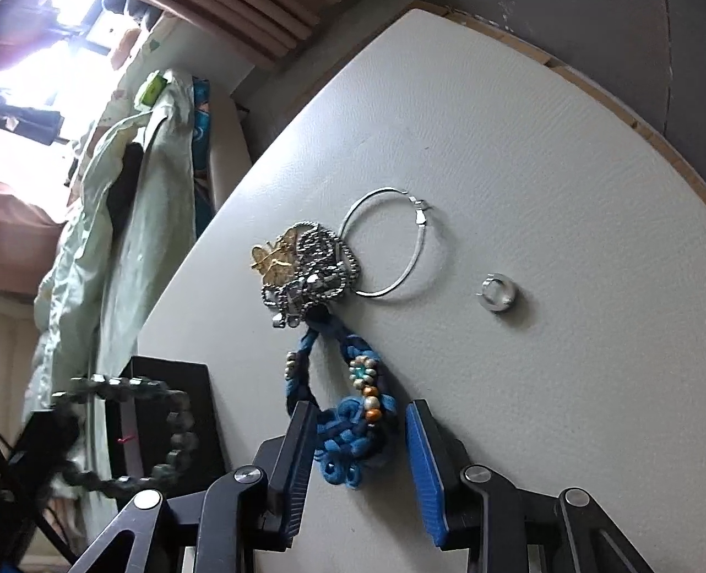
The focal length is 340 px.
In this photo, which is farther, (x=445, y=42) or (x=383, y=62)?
(x=383, y=62)

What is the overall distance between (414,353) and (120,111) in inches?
68.38

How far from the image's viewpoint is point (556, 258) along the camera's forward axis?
0.311 ft

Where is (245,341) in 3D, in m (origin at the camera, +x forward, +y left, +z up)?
(0.193, 0.064, -0.032)

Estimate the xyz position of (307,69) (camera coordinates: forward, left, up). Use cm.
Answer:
(113.8, 17.8, 86.9)

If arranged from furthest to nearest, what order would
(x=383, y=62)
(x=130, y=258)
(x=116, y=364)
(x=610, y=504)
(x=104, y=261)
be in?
(x=104, y=261) > (x=130, y=258) > (x=116, y=364) > (x=383, y=62) > (x=610, y=504)

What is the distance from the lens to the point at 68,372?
610mm

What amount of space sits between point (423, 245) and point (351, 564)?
14.0 cm

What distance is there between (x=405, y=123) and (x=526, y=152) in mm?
65

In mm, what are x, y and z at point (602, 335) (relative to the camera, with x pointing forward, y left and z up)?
(80, -74, -12)

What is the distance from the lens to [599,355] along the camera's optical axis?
79 millimetres

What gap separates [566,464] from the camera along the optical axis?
7.6 centimetres

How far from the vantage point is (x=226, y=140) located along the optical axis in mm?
927

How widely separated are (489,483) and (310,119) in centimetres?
22.0

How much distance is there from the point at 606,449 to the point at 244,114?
5.188 ft

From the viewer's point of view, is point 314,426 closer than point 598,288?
No

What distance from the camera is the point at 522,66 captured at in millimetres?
114

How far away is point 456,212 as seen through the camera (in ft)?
0.405

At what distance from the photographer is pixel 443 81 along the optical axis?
14.1 centimetres

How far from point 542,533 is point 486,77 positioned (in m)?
0.171

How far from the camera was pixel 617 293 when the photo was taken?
79 mm

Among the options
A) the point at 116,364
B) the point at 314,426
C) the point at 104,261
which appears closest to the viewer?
the point at 314,426

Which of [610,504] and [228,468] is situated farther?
[228,468]
